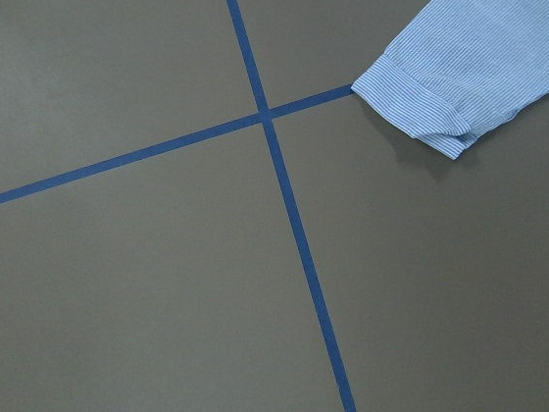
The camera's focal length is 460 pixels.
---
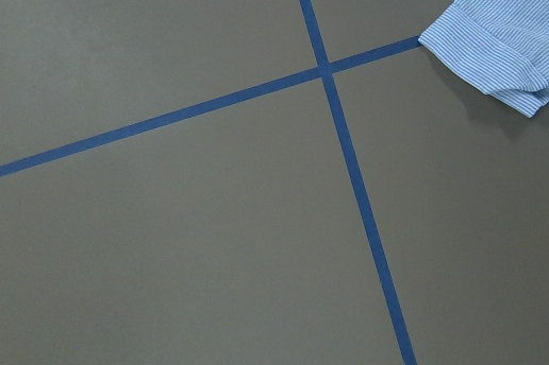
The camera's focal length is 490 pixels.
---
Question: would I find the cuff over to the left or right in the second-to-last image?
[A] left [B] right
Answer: B

